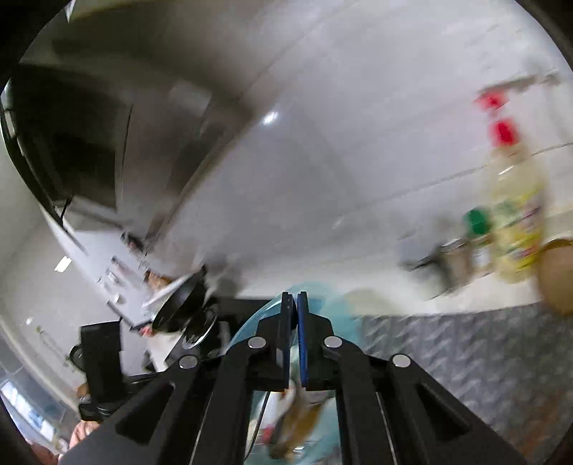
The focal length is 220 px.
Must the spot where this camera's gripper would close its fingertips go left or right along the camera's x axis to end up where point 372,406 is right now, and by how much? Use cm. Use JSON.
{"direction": "right", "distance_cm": 2.2}

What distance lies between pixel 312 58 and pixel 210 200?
0.474 meters

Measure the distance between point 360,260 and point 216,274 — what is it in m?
0.730

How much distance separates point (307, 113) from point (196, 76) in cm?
25.4

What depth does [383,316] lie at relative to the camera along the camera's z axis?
0.347m

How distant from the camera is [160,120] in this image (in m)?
0.275

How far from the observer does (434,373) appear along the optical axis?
0.703 feet

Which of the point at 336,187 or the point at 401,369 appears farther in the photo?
the point at 336,187

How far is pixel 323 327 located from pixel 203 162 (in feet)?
1.359

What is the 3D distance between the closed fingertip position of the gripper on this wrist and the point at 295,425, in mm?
269

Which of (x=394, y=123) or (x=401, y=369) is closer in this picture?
(x=401, y=369)

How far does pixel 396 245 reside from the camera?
1.330 ft

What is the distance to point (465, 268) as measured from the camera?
0.872 feet

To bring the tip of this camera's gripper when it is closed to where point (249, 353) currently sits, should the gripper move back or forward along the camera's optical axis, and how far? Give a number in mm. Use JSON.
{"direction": "back", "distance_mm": 57}

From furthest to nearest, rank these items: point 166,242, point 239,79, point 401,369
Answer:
1. point 166,242
2. point 239,79
3. point 401,369

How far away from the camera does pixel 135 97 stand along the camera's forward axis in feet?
0.703

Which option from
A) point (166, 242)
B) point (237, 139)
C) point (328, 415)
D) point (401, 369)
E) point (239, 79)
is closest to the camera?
point (401, 369)

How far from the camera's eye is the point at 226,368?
0.063m

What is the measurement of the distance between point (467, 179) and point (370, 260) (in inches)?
10.61

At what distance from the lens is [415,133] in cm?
25.0

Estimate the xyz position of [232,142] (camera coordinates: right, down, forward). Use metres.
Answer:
(-0.126, -0.213, 0.417)

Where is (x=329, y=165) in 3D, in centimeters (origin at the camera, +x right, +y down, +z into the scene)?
(6.3, -13.6, 36.0)

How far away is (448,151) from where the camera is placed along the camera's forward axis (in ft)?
0.779

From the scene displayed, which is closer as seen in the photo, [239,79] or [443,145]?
[443,145]

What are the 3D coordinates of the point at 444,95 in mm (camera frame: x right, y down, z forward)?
(200, -196, 187)

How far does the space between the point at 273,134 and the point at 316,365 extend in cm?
38.2

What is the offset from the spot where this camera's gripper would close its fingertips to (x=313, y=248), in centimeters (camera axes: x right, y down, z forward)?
(5.0, -2.7, 40.3)
